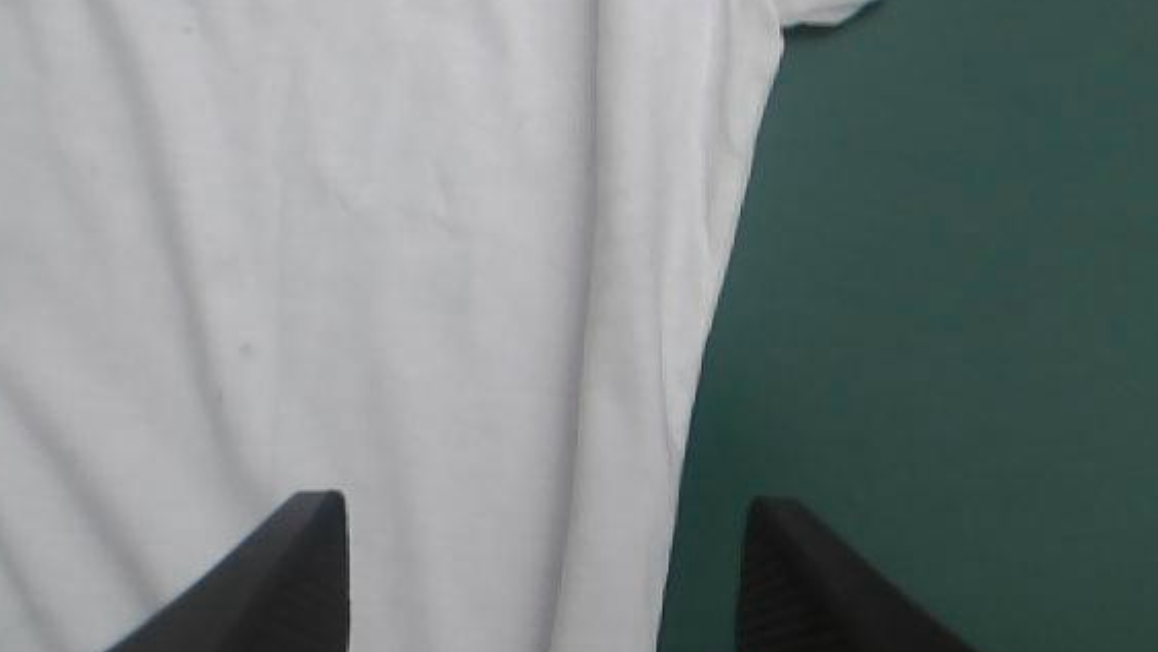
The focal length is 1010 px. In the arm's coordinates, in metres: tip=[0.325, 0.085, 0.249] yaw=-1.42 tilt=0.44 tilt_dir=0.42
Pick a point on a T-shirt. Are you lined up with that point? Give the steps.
T-shirt: pixel (303, 171)
Spot straight below the gripper: (606, 455)
Error right in the picture ≈ -0.091 m
Error up in the picture ≈ 0.080 m
Picture right, in the arm's axes = (cos(yaw), sin(yaw)) = (cos(-1.42), sin(-1.42)) = (0.150, -0.989)
Picture up, in the arm's axes = (-sin(yaw), cos(yaw)) = (0.989, 0.150)
Move = error right × picture right + error up × picture up = -0.091 × (0.150, -0.989) + 0.080 × (0.989, 0.150) = (0.065, 0.102) m
Target = tip + move = (0.325, 0.085) + (0.065, 0.102) = (0.390, 0.187) m
Distance to move = √(0.065² + 0.102²) = 0.121 m
Lined up (within 0.02 m)? 0.121 ≥ 0.02, so no
